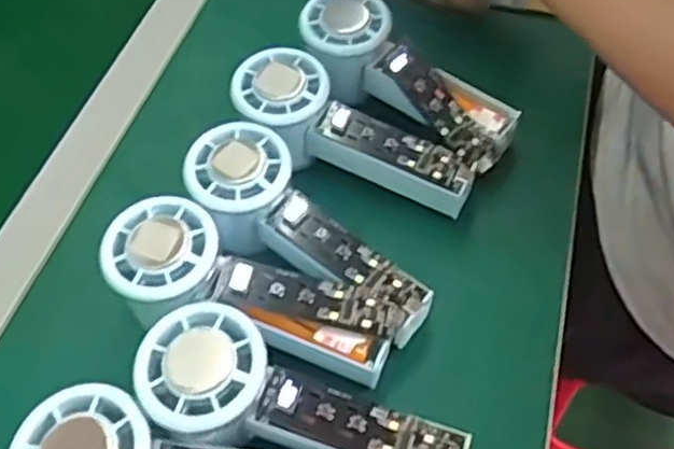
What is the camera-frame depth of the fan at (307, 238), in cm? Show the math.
Opposite edges: (195, 139), (403, 348)
Real size parallel to the image plane: about 16.2 cm
Size in pixels = sqrt((403 - 195)^2 + (348 - 139)^2) = 295 px
Focal length: about 720 px
Depth = focal length * real size / size in pixels = 720 * 16.2 / 295 = 39.5 cm
